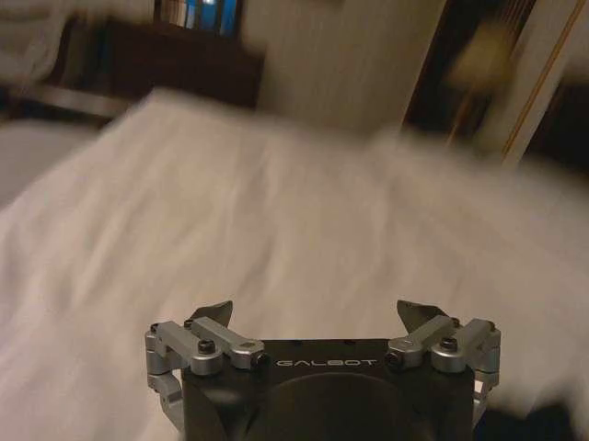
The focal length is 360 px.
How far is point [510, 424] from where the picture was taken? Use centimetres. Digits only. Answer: 44.8
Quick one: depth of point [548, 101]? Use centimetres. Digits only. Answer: 203.4
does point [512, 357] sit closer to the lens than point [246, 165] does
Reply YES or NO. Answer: YES
